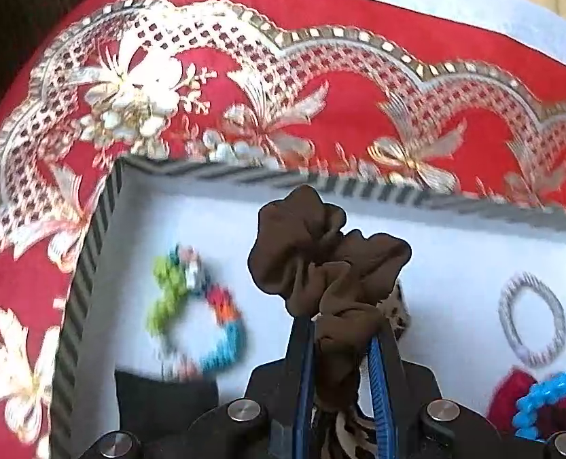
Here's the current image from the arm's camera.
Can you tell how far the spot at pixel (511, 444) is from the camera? About 6.5 cm from the camera.
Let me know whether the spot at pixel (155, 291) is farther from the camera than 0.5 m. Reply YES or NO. NO.
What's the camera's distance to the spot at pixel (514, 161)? 29.5 cm, roughly.
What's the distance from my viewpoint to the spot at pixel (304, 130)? Roughly 28.7 cm.
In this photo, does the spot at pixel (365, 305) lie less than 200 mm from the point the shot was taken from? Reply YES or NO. YES.
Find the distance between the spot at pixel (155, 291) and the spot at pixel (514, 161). Just about 27.8 cm.
